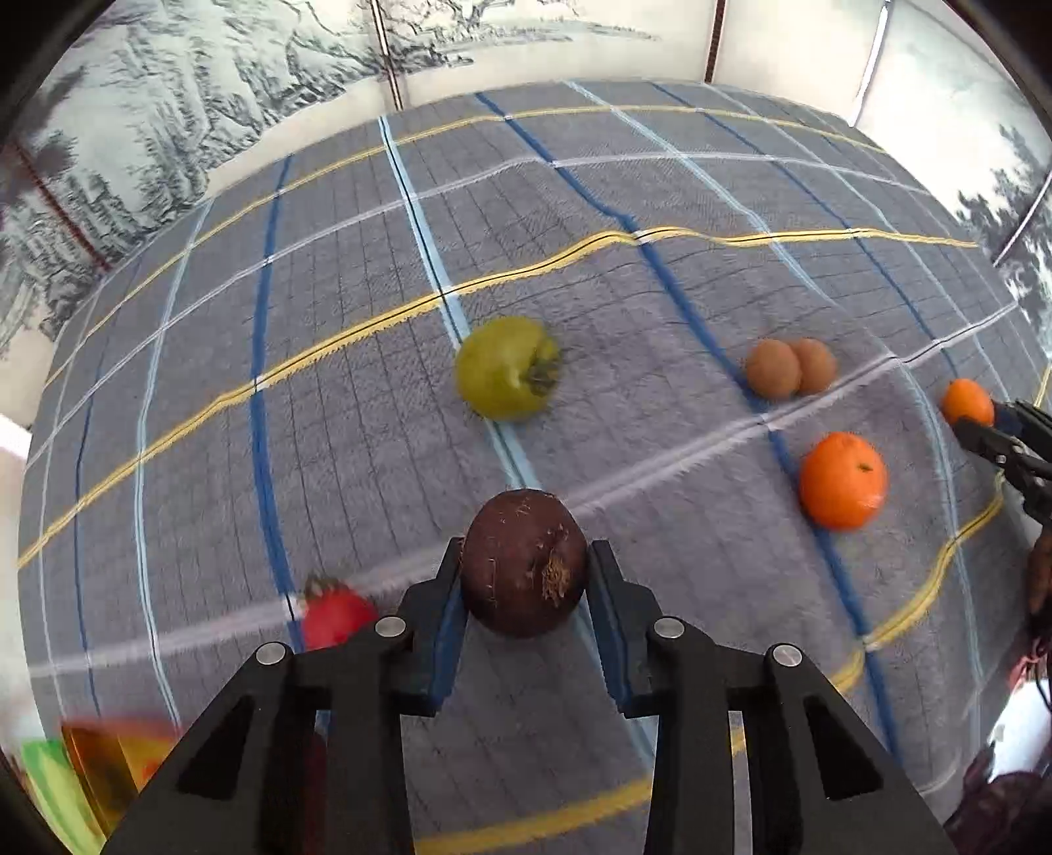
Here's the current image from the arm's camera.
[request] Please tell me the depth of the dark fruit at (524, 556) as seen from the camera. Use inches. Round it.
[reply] 4 inches.
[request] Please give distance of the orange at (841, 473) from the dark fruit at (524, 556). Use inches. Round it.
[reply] 5 inches.
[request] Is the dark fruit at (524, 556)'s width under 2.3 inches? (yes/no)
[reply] Yes.
